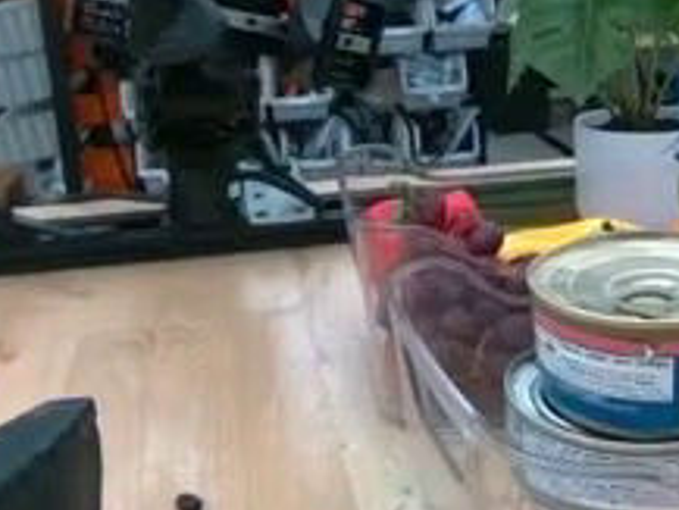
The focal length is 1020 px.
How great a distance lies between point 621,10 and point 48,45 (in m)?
2.357

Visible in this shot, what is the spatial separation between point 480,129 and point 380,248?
2041mm

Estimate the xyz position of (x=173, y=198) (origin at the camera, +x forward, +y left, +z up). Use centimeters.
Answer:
(76.4, 12.5, 4.2)

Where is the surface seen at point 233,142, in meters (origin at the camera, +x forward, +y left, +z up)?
(0.752, 0.079, 0.083)

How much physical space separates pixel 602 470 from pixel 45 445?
0.274 m

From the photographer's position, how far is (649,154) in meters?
0.684

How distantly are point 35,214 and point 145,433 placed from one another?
400 millimetres

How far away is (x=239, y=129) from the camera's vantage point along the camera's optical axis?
75.1 cm

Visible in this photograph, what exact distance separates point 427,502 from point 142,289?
33.9cm

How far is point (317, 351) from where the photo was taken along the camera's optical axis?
0.586m

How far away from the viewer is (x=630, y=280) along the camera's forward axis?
0.349 meters

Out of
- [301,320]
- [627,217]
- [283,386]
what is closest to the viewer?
[283,386]

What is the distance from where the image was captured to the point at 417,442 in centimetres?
47.8

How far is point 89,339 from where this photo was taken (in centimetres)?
62.5

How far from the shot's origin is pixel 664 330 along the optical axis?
12.34 inches

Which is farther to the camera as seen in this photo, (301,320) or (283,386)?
(301,320)

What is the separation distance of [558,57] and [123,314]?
329mm

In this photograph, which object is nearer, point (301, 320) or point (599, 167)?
point (301, 320)

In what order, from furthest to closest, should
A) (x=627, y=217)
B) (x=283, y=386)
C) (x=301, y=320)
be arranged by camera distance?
(x=627, y=217) > (x=301, y=320) > (x=283, y=386)

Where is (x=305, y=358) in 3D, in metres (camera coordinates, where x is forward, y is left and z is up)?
(0.577, 0.020, -0.059)

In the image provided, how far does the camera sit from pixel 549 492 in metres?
0.348

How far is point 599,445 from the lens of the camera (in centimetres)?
33.1
